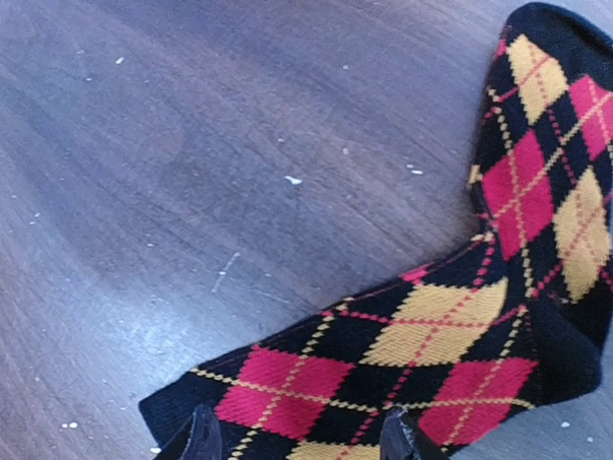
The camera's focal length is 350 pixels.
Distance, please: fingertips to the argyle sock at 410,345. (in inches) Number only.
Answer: 1.9
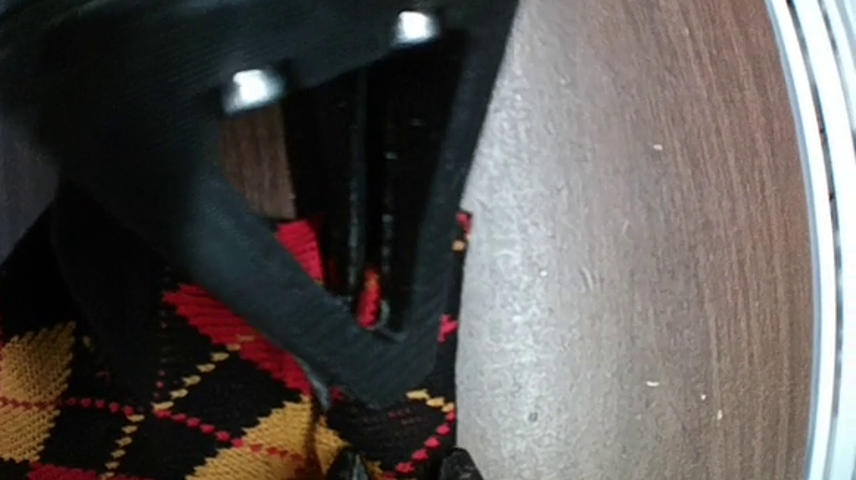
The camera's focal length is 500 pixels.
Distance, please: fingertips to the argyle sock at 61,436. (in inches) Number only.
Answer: 2.9
